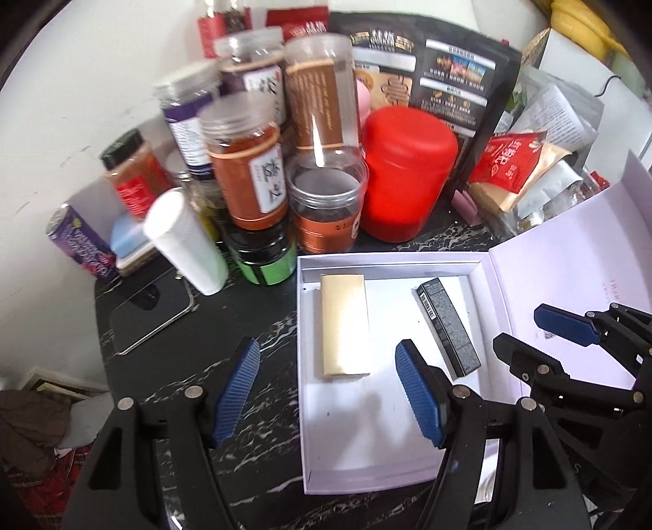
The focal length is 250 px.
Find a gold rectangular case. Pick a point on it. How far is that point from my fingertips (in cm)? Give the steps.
Where the fingertips would meet: pixel (324, 340), depth ≈ 13.1 cm
Gold rectangular case: pixel (344, 326), depth ≈ 22.7 cm
Ahead = object depth - fingertip depth = 22.7 - 13.1 = 9.6 cm
Right of the fingertips ≈ 1.8 cm
Down from the fingertips ≈ 1.2 cm
Distance = √(ahead² + right² + down²) = √(9.6² + 1.8² + 1.2²) = 9.8 cm
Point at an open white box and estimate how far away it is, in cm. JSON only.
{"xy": [391, 457], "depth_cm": 20.1}
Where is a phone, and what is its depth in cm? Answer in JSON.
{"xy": [151, 306], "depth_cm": 27.1}
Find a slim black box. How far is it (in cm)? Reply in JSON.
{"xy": [448, 326], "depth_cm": 24.4}
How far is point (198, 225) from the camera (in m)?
0.215
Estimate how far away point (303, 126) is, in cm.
17.6
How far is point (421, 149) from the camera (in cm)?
19.2
